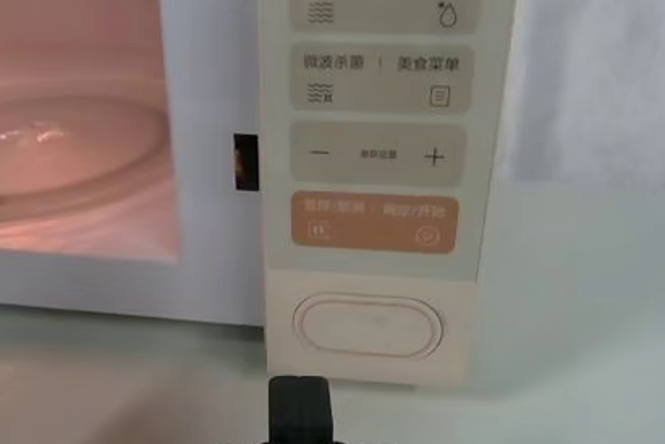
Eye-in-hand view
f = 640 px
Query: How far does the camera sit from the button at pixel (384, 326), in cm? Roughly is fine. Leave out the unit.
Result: 24
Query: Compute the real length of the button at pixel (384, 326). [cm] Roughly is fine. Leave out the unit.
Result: 6
